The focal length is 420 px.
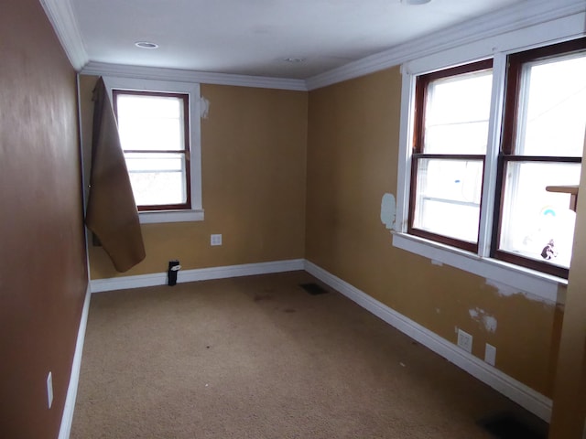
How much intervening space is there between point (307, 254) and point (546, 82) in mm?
3231

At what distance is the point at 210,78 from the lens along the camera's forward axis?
433cm

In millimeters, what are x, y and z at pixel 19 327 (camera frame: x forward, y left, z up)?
(1363, 889, -353)

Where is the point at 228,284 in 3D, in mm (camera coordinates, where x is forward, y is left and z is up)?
(4520, 696, -706)

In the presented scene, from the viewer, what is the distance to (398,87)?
3.28 m

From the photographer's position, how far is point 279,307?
388cm

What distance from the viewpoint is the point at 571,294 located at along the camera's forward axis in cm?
166

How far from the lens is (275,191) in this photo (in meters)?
4.86

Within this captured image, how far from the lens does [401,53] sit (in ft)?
10.4

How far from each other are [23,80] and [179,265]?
3.11m

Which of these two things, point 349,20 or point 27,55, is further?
point 349,20

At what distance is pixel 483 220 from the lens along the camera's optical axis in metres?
2.61

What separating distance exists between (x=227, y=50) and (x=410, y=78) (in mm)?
1450

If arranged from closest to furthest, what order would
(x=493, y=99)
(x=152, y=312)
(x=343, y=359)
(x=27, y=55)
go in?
(x=27, y=55), (x=493, y=99), (x=343, y=359), (x=152, y=312)

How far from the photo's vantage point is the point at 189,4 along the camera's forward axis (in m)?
2.30

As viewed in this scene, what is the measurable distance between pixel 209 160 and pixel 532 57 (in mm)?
3109

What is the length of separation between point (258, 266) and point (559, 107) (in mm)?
3431

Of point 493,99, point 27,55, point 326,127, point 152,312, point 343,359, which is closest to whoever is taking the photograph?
point 27,55

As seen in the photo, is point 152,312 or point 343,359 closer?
point 343,359

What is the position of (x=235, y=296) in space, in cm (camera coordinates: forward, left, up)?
(416, 57, -77)

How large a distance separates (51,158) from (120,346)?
1576 mm

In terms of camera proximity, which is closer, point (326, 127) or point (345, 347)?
point (345, 347)

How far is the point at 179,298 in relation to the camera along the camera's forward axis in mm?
4102
